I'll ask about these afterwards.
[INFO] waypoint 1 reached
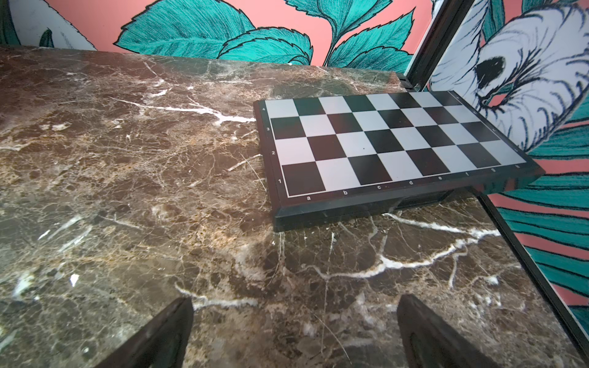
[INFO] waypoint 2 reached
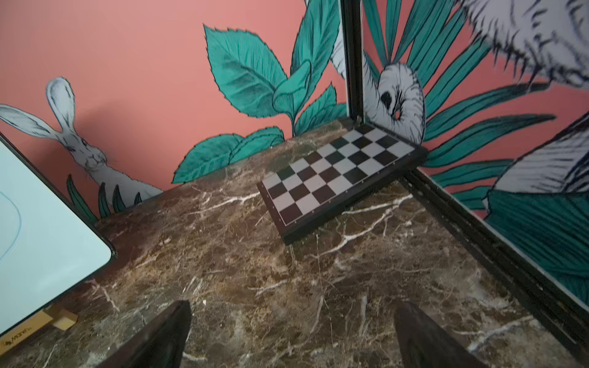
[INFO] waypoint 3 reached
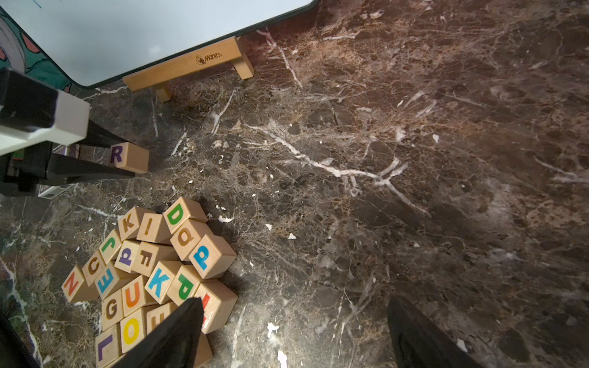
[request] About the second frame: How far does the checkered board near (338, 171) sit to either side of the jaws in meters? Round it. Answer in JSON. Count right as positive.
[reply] {"right_m": 0.08}
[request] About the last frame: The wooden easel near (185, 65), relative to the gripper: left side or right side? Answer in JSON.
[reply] {"result": "left"}
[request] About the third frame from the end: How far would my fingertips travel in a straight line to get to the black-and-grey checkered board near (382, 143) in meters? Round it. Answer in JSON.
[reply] {"result_m": 0.18}
